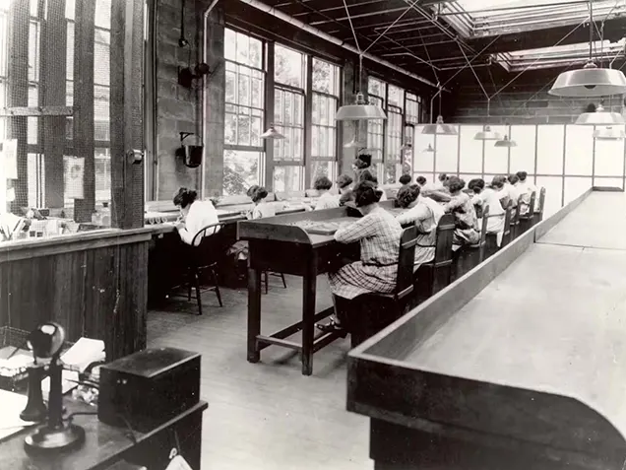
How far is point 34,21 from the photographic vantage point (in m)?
4.57

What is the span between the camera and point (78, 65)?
331cm

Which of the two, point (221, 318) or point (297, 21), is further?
point (297, 21)

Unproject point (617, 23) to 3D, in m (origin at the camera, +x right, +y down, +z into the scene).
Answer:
(4.42, -3.07, 8.74)

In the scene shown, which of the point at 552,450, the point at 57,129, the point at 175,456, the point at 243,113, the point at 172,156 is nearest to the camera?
the point at 552,450

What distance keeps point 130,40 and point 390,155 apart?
948 cm

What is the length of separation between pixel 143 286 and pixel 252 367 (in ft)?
2.67

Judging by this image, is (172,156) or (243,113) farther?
(243,113)

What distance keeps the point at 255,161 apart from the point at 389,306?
4.89 metres

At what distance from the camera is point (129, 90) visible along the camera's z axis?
333 cm

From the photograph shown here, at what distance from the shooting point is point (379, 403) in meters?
1.15

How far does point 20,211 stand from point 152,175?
7.30 feet

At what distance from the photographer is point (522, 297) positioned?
225 cm

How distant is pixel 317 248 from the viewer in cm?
356

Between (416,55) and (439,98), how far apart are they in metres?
3.31

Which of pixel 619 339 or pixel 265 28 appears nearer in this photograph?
pixel 619 339

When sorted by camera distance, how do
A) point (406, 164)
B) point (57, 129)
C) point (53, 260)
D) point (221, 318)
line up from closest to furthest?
point (53, 260) → point (57, 129) → point (221, 318) → point (406, 164)

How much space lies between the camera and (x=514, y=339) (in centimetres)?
169

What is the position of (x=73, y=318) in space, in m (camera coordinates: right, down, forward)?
(-1.23, 0.43, 3.10)

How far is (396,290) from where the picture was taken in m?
3.64

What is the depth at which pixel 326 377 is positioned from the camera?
11.5 ft

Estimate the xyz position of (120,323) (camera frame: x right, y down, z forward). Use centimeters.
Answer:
(-107, 49, 335)

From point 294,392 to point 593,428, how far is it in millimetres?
2431
